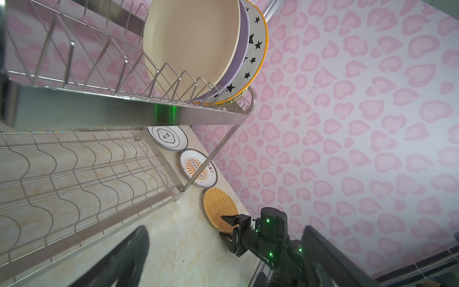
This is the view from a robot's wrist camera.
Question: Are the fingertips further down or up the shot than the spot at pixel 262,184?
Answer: Down.

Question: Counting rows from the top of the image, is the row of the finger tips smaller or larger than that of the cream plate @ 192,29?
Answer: Larger.

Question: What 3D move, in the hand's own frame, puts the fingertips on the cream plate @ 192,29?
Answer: 1.9 inches to the left, 5.0 inches up and 10.4 inches forward.

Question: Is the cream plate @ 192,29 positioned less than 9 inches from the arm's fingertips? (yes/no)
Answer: No.

